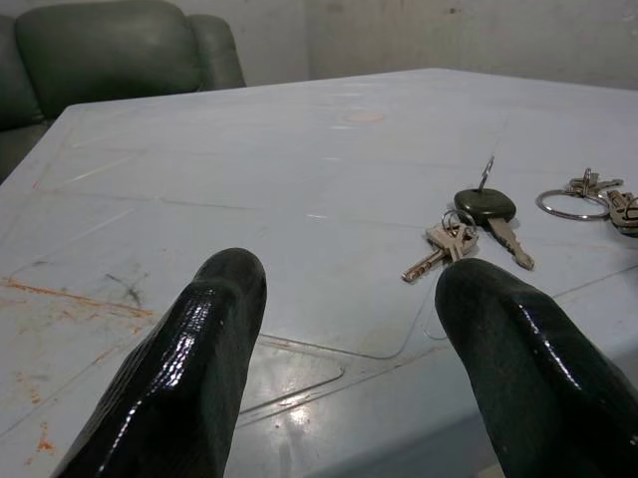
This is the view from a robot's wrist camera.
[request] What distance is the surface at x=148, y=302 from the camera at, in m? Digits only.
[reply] 0.203
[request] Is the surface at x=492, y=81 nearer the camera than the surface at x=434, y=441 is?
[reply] No
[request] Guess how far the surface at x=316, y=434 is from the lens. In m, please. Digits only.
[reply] 0.136
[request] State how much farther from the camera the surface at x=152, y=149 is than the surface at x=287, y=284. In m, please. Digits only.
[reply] 0.243
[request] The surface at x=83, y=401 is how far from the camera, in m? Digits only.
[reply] 0.151
